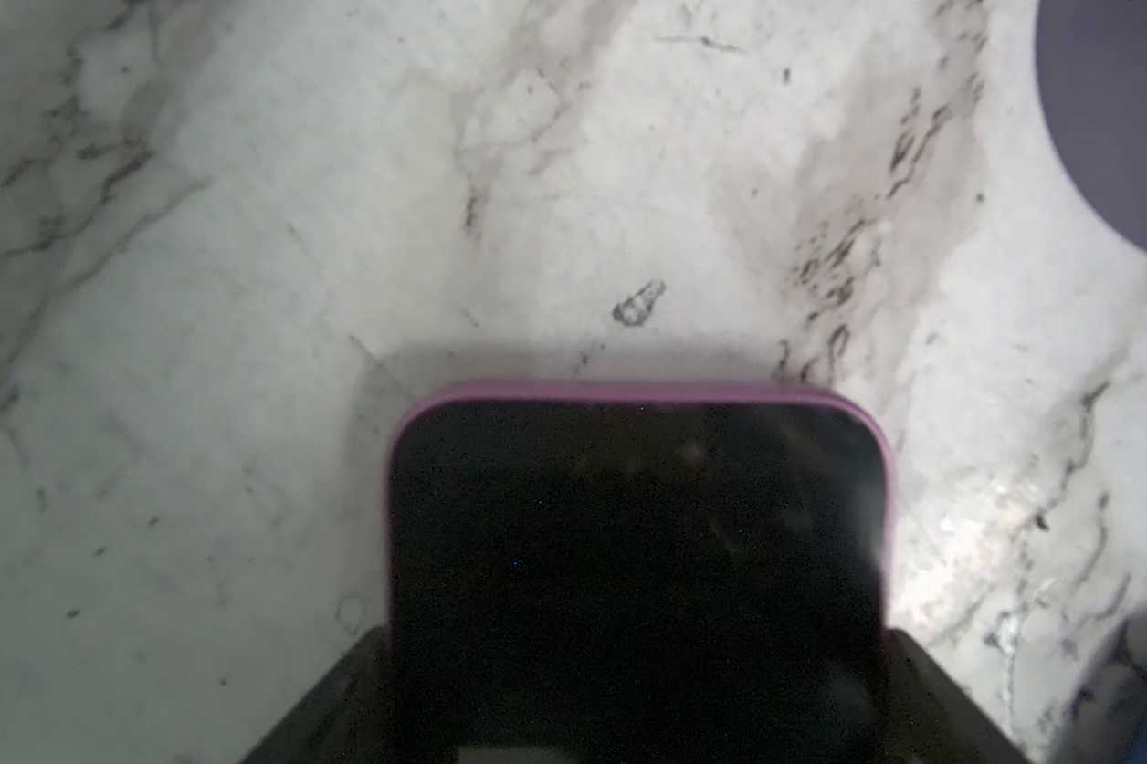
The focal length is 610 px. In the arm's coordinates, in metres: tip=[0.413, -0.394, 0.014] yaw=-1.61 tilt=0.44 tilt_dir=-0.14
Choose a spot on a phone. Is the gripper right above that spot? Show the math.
Phone: pixel (639, 537)
Where the gripper would land: (626, 655)
Gap right in the picture: about 0.002 m
Gap up in the picture: about 0.021 m
Picture right, in the arm's axes = (cos(yaw), sin(yaw)) = (cos(-1.61), sin(-1.61)) = (-0.039, -0.999)
Picture up, in the arm's axes = (-sin(yaw), cos(yaw)) = (0.999, -0.039)
Move = gap right * picture right + gap up * picture up = 0.002 * (-0.039, -0.999) + 0.021 * (0.999, -0.039) = (0.021, -0.003) m
New position = tip + move = (0.413, -0.394) + (0.021, -0.003) = (0.434, -0.397) m
Length of the move = sqrt(0.021^2 + (-0.003)^2) = 0.021 m
Lined up (within 0.02 m)? 0.021 >= 0.02, so no
